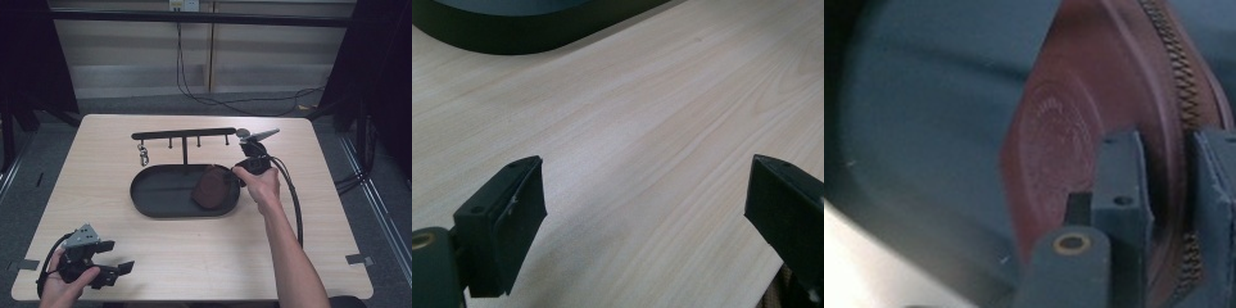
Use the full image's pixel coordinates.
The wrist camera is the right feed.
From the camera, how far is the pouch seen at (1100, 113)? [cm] Estimated at 13.2 cm.
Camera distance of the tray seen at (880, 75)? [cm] About 29.0 cm.
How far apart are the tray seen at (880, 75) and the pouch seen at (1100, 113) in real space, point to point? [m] Roughly 0.190 m.
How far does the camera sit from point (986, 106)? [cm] About 23.5 cm from the camera.
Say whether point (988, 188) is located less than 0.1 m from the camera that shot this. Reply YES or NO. NO
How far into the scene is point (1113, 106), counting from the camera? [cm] The camera is 12.7 cm from point (1113, 106).
